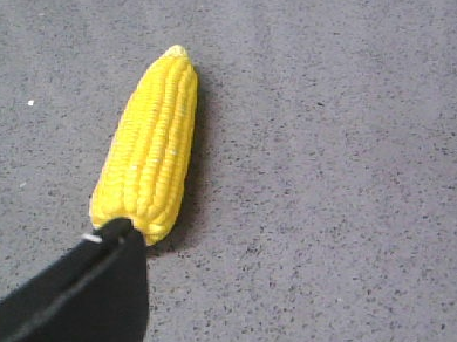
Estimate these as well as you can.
Input: What's the distance from the claw tips to the corn?
Output: Around 0.229 metres
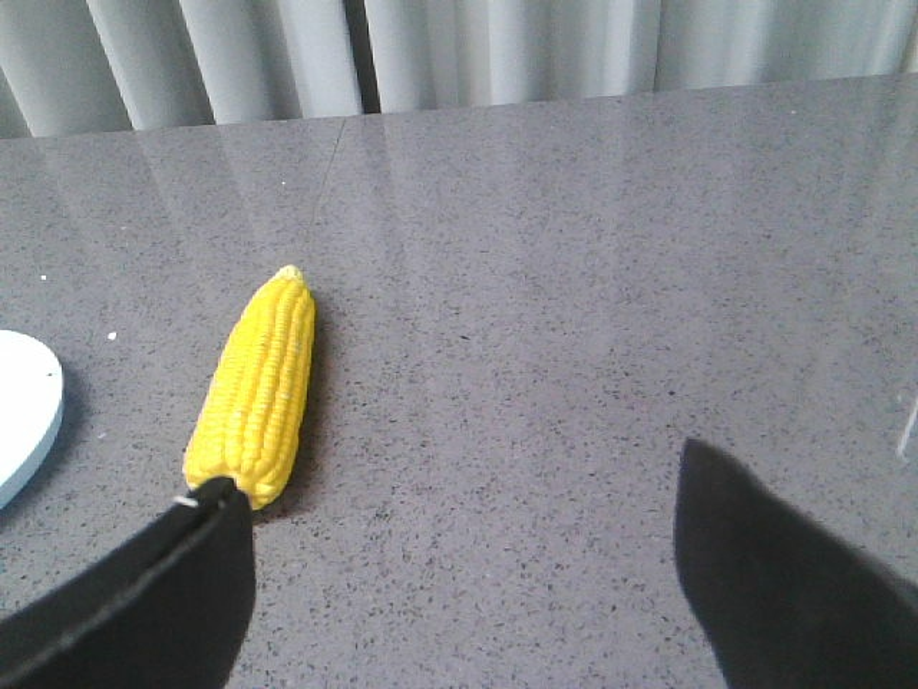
Input: What's the distance from the claw tips to the corn?
Output: Around 0.235 metres
